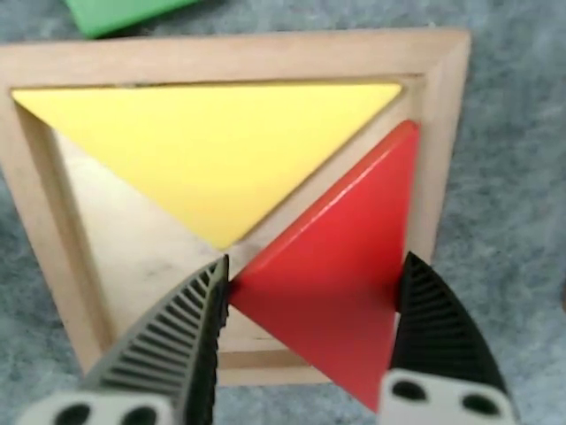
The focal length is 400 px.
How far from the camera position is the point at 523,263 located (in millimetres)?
146

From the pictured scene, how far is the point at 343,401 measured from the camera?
0.577 ft

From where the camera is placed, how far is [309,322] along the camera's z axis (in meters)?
0.12

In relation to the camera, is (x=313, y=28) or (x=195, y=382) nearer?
(x=195, y=382)

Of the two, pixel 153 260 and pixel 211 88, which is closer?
pixel 211 88

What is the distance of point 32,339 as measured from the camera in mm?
152

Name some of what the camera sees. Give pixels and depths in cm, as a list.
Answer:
- red triangle (345,238): 11.3 cm
- tray (238,57): 10.0 cm

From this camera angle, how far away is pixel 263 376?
0.15 metres

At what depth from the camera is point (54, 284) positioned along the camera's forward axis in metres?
0.13

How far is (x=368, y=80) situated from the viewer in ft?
0.34

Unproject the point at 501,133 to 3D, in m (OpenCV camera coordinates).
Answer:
(0.067, -0.025, 0.122)

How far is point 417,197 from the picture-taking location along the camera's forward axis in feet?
0.40

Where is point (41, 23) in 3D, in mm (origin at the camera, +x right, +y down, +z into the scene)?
(-62, -49, 103)

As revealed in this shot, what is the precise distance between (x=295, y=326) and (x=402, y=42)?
0.281 feet

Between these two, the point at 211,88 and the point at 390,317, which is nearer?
the point at 211,88

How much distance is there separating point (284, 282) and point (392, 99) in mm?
60

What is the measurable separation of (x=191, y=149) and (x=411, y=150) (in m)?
0.06

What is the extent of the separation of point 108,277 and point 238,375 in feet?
0.20
